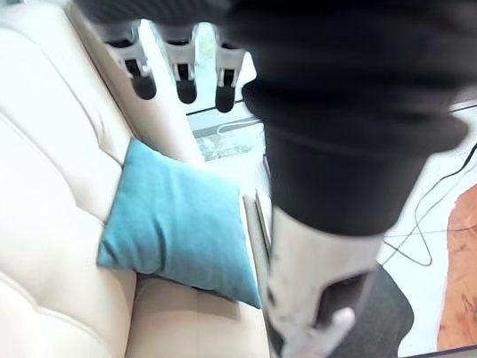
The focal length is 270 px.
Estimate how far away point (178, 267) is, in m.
0.533
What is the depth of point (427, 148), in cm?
6.6
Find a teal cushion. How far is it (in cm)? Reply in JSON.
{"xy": [175, 228], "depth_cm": 54.9}
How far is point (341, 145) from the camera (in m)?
0.064
